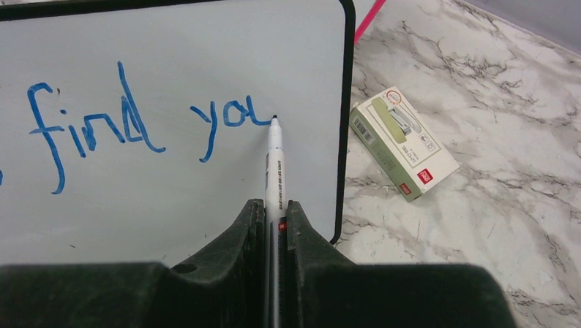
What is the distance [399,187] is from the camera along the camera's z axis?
1.096ft

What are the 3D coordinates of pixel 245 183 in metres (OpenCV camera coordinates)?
(-0.031, 0.014, 0.219)

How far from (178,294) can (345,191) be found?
0.980 feet

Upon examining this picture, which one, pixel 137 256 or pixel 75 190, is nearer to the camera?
pixel 75 190

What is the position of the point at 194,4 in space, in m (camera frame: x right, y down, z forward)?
(-0.046, -0.076, 0.151)

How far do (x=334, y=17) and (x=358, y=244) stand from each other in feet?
0.725

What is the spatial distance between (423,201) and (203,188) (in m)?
0.238

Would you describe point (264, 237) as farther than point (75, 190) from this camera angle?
No

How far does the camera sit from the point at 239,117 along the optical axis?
0.618 ft

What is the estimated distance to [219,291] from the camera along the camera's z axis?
60mm

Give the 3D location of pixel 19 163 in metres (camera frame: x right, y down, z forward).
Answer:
(-0.153, 0.000, 0.177)

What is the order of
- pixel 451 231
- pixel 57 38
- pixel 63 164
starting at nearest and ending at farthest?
pixel 57 38 < pixel 63 164 < pixel 451 231

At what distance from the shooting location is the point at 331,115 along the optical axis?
201mm

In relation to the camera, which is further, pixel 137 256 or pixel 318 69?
pixel 137 256

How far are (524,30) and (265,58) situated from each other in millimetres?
451

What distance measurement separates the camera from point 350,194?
13.03 inches

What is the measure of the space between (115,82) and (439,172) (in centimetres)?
28.7

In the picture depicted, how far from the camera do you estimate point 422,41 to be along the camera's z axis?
0.410 meters

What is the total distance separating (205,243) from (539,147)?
39.7cm

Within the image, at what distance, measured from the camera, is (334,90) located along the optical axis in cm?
19.2

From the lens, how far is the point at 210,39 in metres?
0.161

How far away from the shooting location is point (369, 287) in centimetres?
3.8

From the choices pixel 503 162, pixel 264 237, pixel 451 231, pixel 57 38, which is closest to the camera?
pixel 264 237
